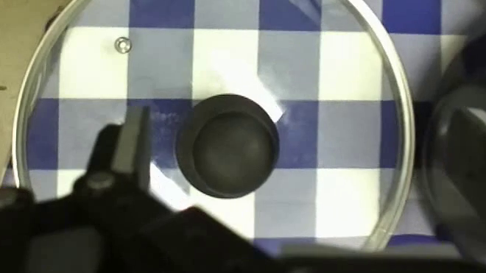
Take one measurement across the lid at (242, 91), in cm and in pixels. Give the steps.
Actual span ≈ 23.6 cm
Edge pixels: (38, 46), (413, 129)
Span in the image = √((413 - 38)² + (129 - 46)²) = 384 px
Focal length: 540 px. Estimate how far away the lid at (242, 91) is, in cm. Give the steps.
Distance from the camera = focal length · actual span / span in the image = 540 · 23.6 / 384 = 33.2 cm
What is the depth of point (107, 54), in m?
0.339
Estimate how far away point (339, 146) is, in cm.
35.3
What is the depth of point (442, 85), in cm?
32.7
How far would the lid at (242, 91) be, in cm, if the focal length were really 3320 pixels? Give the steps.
Distance from the camera = focal length · actual span / span in the image = 3320 · 23.6 / 384 = 204.0 cm
